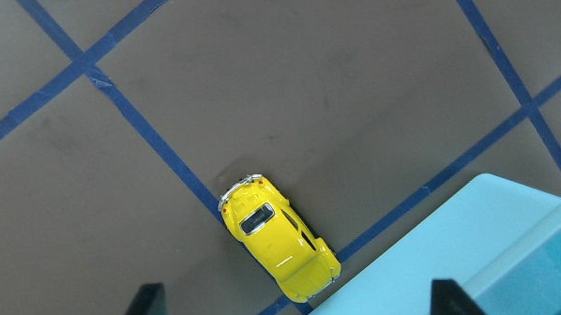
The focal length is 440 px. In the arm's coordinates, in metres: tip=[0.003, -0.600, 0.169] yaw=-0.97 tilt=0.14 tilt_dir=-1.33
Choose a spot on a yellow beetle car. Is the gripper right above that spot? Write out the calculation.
Yellow beetle car: at (259, 217)
Going straight down, the gripper lands at: (249, 175)
Gap right in the picture ≈ 0.003 m
Gap up in the picture ≈ -0.022 m
Picture right, in the arm's axes = (cos(yaw), sin(yaw)) = (cos(-0.97), sin(-0.97)) = (0.565, -0.825)
Picture up, in the arm's axes = (-sin(yaw), cos(yaw)) = (0.825, 0.565)
Move = gap right × picture right + gap up × picture up = 0.003 × (0.565, -0.825) + (-0.022) × (0.825, 0.565) = (-0.016, -0.015) m
Target = tip + move = (0.003, -0.600) + (-0.016, -0.015) = (-0.013, -0.615) m
Distance to move = √((-0.016)² + (-0.015)²) = 0.022 m
Lined up (within 0.02 m)? 0.022 ≥ 0.02, so no
